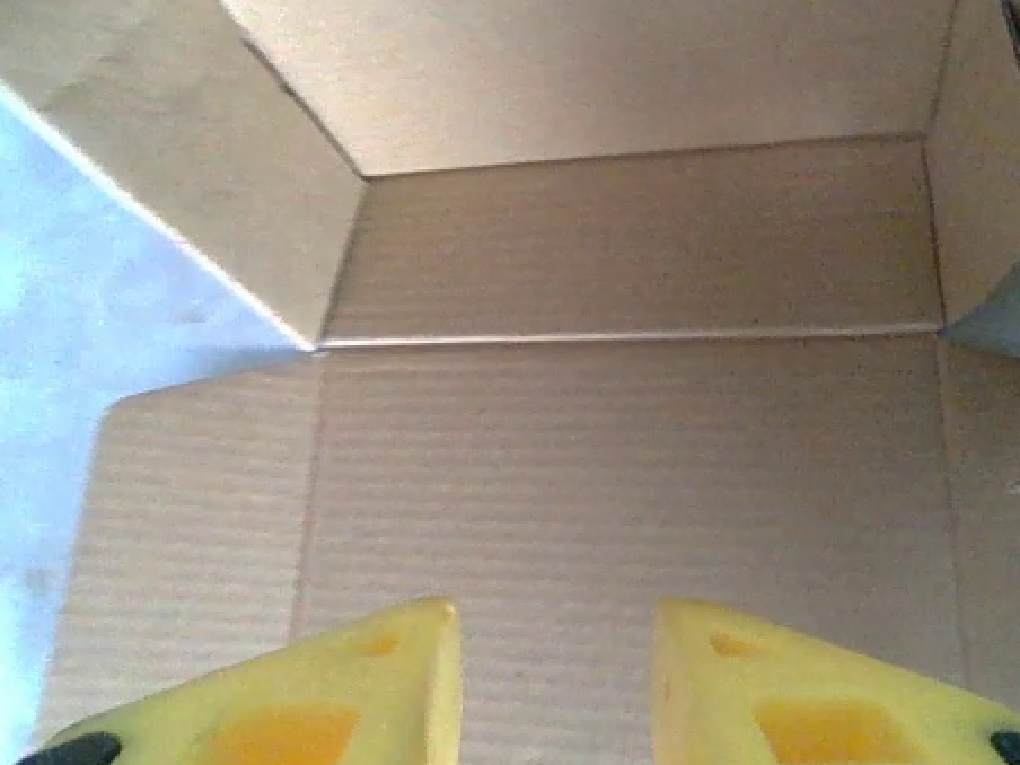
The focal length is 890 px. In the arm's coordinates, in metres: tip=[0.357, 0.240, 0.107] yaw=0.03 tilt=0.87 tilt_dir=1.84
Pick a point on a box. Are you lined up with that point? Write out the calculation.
Box: at (592, 89)
Going straight down, the gripper lands at: (683, 653)
Error right in the image ≈ -0.009 m
Error up in the image ≈ 0.119 m
Image right, in the arm's axes = (cos(yaw), sin(yaw)) = (cos(0.03), sin(0.03)) = (1.000, 0.030)
Image up, in the arm's axes = (-sin(yaw), cos(yaw)) = (-0.030, 1.000)
Move = error right × image right + error up × image up = -0.009 × (1.000, 0.030) + 0.119 × (-0.030, 1.000) = (-0.013, 0.119) m
New position = tip + move = (0.357, 0.240) + (-0.013, 0.119) = (0.344, 0.359) m
Length of the move = √((-0.013)² + 0.119²) = 0.120 m
Lined up (within 0.02 m)? 0.120 ≥ 0.02, so no
